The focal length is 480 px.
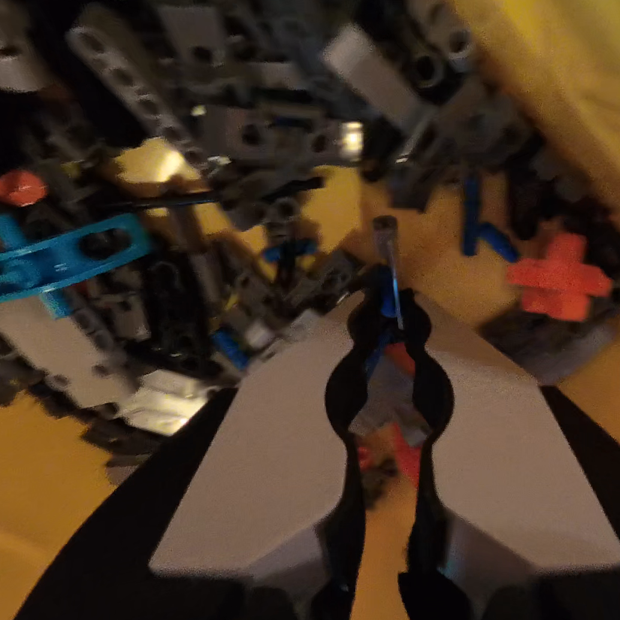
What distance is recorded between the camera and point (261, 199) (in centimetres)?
13.3

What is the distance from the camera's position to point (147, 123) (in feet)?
0.415

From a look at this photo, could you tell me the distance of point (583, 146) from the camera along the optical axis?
3.74 inches

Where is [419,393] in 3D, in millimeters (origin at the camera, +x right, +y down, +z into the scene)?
(25, 19, 104)

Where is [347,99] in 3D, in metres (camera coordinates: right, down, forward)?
(0.010, -0.047, 0.113)

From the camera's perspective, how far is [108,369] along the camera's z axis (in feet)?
0.541

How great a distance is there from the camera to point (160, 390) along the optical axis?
177 millimetres

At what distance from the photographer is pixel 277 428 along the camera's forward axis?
87 millimetres

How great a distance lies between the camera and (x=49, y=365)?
0.538 feet

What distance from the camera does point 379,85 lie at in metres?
0.101

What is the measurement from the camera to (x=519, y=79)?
0.099 metres
